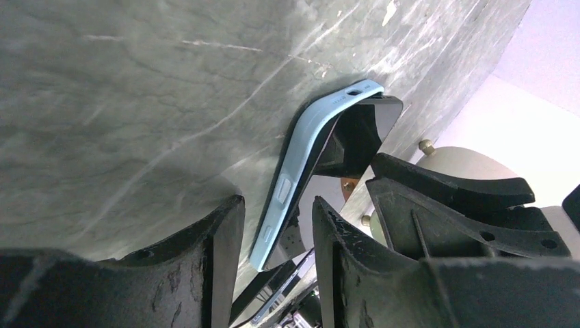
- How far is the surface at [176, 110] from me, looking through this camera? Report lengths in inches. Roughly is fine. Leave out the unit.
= 3
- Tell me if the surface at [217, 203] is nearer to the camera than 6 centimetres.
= no
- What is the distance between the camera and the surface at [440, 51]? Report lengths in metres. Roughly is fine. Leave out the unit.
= 0.26
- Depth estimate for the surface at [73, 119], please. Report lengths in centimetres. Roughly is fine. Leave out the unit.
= 7
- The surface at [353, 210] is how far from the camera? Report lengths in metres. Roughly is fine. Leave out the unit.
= 0.48
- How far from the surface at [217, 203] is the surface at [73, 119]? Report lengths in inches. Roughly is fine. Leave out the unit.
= 3
